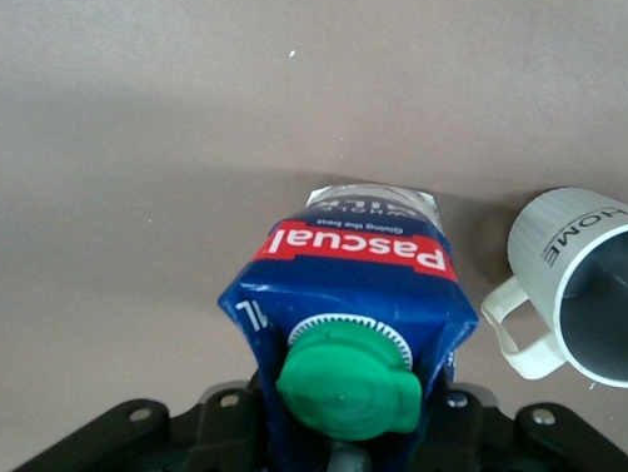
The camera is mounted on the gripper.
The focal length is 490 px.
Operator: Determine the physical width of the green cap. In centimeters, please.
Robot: 3.3 centimeters.
